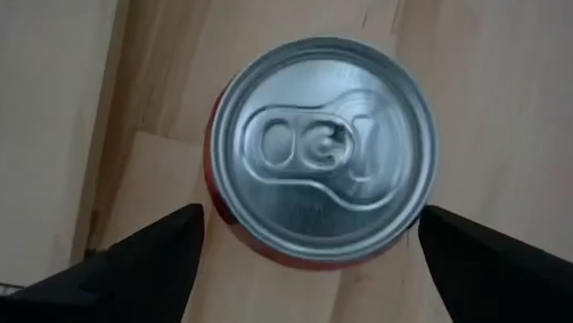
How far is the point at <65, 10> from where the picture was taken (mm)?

168

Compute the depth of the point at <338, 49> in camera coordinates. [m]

0.091

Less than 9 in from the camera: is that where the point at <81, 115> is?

yes

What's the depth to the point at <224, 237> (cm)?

20.4

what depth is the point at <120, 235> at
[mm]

205

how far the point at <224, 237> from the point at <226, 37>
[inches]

4.5

